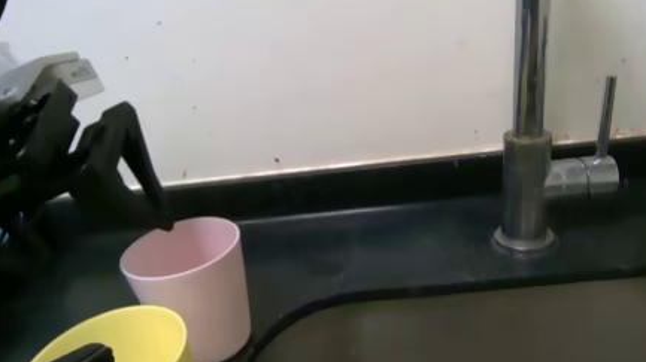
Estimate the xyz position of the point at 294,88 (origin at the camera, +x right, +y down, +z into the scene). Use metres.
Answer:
(-0.025, -0.086, 0.464)

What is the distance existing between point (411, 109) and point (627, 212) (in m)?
0.21

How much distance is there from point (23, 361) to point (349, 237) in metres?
0.27

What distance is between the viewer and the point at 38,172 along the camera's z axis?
0.24 m

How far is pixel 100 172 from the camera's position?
0.25m

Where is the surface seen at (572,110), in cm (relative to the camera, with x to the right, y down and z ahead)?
(24.2, -6.8, 46.1)

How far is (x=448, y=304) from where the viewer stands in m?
0.36

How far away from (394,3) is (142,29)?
226 mm

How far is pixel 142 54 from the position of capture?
465 mm

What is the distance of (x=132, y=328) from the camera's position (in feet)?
0.87

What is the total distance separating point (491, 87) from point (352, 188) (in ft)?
0.53

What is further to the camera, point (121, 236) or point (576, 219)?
point (121, 236)

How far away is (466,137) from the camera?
1.536 ft

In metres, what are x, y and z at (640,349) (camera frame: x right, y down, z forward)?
(0.251, 0.133, 0.359)

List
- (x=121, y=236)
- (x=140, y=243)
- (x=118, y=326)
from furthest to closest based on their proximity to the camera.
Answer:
(x=121, y=236) > (x=140, y=243) > (x=118, y=326)

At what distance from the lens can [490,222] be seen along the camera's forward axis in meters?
0.43

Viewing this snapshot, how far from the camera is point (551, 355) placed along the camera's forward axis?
0.37 m

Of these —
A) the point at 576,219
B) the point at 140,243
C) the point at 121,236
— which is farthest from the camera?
the point at 121,236

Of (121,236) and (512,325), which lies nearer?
(512,325)

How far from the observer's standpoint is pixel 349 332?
1.209 feet

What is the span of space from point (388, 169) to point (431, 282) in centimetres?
13.9

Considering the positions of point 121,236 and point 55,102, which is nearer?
point 55,102

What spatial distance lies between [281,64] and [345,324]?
24.1cm
